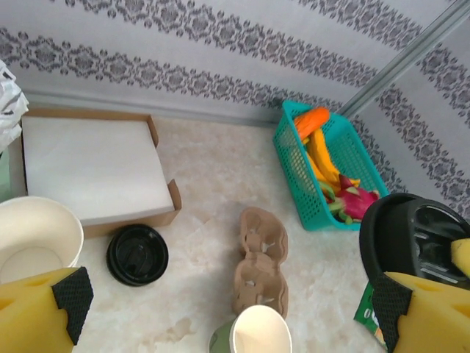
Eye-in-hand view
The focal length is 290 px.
- Because of the black lid seen at (137, 250), which side of the frame is the risky lane, left or right?
1) left 2) right
- 1
- To blur out the black lid seen at (137, 250) for privacy, which half of the image should I blur, left or right?
1) right 2) left
- 2
- If you covered the right half of this photo with your hand, would most of the shallow cardboard box seen at (18, 176) still be visible?
1) yes 2) no
- 1
